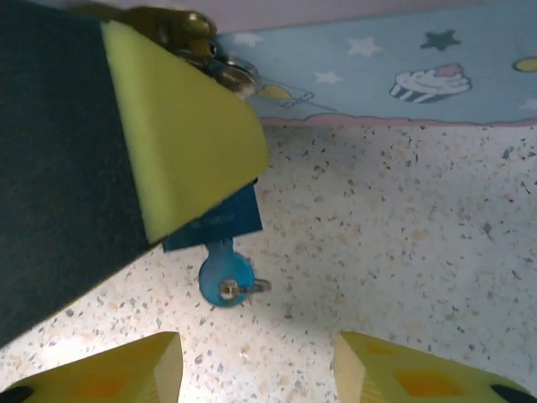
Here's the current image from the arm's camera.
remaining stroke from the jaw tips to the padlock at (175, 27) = 0.6 inches
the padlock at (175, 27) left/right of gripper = Left
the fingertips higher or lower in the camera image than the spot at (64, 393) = Higher
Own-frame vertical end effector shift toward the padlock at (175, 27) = Up
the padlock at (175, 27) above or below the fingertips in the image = Above
